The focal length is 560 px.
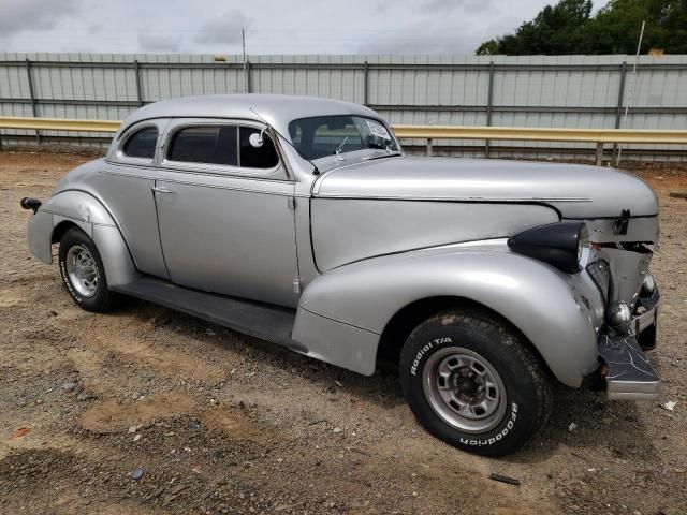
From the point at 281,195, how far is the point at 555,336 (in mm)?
1835

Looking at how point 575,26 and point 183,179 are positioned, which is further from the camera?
point 575,26

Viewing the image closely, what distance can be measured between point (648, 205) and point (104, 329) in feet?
13.0

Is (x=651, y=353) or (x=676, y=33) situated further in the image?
(x=676, y=33)

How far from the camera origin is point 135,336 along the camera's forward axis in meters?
4.38

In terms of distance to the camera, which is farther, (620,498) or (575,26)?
(575,26)

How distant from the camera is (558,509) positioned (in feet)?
8.29

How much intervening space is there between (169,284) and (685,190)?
1014cm

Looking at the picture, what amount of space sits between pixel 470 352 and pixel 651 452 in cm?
115

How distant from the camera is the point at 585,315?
8.64ft

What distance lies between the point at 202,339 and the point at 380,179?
200 cm

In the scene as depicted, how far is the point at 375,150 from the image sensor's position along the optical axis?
4.19m

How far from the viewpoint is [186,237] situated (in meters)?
4.07

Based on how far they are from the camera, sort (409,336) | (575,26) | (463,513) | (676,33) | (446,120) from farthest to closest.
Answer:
(575,26), (676,33), (446,120), (409,336), (463,513)

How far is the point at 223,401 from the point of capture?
3.45m

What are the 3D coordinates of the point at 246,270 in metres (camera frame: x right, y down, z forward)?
(-0.67, 0.09, 3.83)

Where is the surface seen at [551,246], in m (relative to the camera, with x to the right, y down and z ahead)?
(1.02, -0.06, 2.72)

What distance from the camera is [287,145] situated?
3.61 m

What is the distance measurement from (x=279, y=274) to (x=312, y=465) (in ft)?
4.22

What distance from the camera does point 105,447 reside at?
2.96 metres

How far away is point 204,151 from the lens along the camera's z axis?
4000 mm

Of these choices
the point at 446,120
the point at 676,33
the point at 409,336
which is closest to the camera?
the point at 409,336

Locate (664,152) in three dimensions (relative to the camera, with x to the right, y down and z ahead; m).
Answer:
(7.68, -2.50, 13.30)
